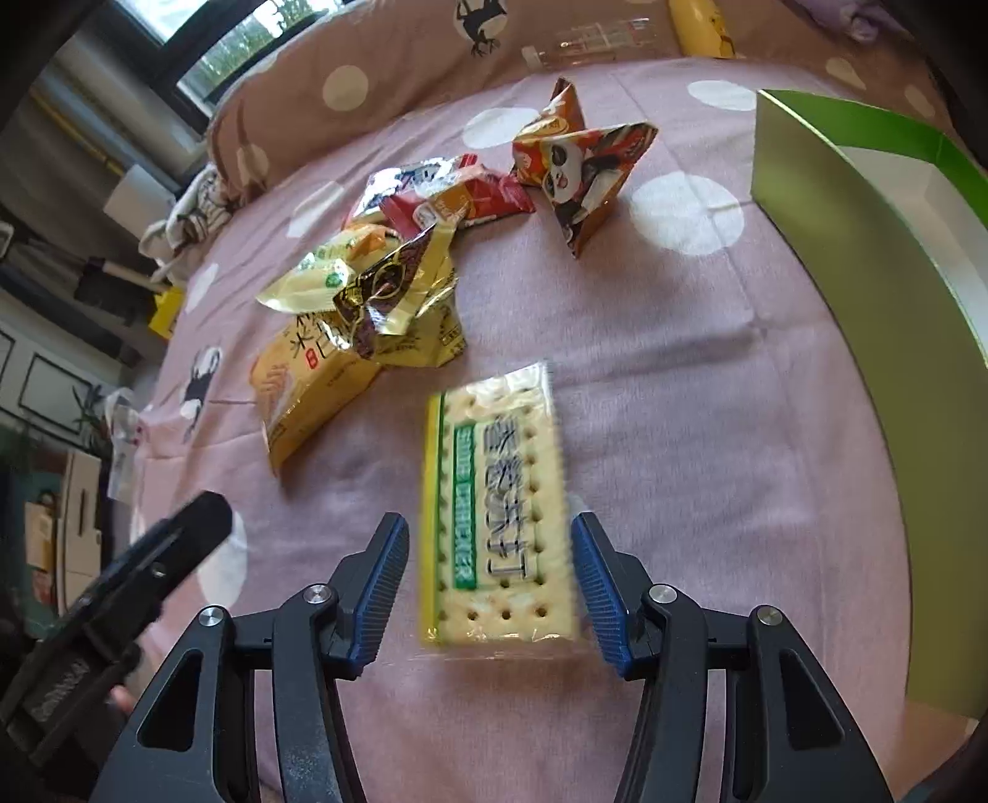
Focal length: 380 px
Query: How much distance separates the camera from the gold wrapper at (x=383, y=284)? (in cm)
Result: 15.8 cm
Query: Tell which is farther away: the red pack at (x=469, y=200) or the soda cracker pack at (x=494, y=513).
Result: the red pack
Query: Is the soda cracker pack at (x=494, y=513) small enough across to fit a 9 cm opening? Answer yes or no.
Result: yes
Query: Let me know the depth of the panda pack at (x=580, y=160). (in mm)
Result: 142 mm
